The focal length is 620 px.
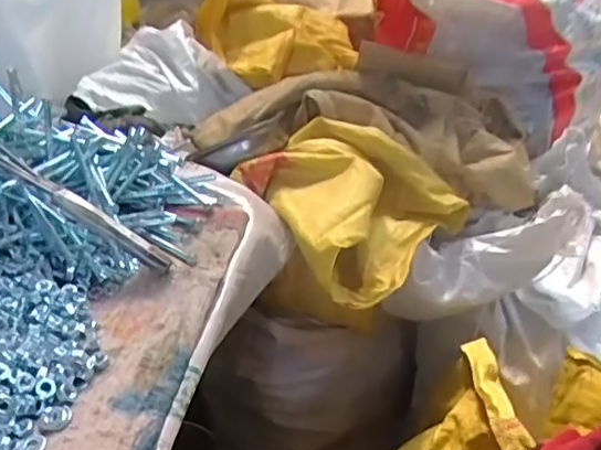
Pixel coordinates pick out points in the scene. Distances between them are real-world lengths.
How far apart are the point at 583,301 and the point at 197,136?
21.43 inches

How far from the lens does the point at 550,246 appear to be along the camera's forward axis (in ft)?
2.463

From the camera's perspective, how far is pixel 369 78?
33.01 inches

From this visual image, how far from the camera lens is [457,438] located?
0.617 metres

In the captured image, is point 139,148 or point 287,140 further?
point 287,140

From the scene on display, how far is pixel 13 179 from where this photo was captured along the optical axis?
1.718ft

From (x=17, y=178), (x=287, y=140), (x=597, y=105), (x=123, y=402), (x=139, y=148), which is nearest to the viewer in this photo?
(x=123, y=402)

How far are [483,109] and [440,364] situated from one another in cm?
35.6

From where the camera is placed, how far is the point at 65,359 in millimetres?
434

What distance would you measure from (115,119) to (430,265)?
384 millimetres

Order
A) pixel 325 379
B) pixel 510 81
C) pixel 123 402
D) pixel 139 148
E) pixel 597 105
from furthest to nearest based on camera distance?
pixel 597 105 > pixel 510 81 > pixel 325 379 > pixel 139 148 > pixel 123 402

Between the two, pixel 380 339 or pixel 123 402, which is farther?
pixel 380 339

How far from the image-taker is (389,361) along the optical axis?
86.2 centimetres

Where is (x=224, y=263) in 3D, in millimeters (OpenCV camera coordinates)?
(-68, 34, 547)

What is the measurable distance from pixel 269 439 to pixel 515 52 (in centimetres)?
64.5

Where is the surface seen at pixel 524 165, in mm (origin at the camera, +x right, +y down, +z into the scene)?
(290, -76, 846)

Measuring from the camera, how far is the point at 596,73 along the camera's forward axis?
1.038 meters

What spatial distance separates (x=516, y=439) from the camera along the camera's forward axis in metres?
0.547

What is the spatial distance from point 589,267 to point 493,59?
32.1 centimetres

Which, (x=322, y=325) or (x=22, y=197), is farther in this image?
(x=322, y=325)

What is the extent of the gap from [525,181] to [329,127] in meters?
0.288

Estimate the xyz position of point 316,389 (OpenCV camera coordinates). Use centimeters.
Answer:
(2.1, 22.4, 83.2)

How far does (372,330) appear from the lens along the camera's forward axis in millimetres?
817
